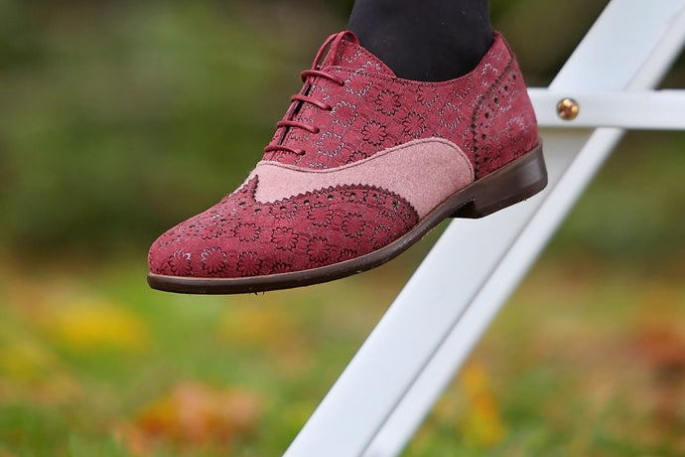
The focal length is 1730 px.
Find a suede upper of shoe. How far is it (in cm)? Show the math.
Position in the image: (356, 165)
Endpoints: (156, 272), (520, 76)
Apparent span = sqrt((520 - 156)**2 + (272 - 76)**2) = 413 px
Physical span ~ 24.7 cm
Depth = focal length * physical span / apparent span = 1730 * 24.7 / 413 = 103.5 cm
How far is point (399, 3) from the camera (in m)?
1.062
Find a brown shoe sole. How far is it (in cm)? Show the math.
Position in the image: (455, 204)
Endpoints: (151, 286), (544, 176)
Apparent span = sqrt((544 - 151)**2 + (286 - 176)**2) = 408 px
Physical span ~ 24.9 cm
Depth = focal length * physical span / apparent span = 1730 * 24.9 / 408 = 105.6 cm
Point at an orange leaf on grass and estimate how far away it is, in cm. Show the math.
Position in the image: (196, 415)
Endpoints: (131, 426), (258, 405)
Apparent span = sqrt((258 - 131)**2 + (426 - 405)**2) = 129 px
Physical span ~ 11.9 cm
Depth = focal length * physical span / apparent span = 1730 * 11.9 / 129 = 159.6 cm
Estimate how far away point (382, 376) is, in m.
1.088
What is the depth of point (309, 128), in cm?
103.3
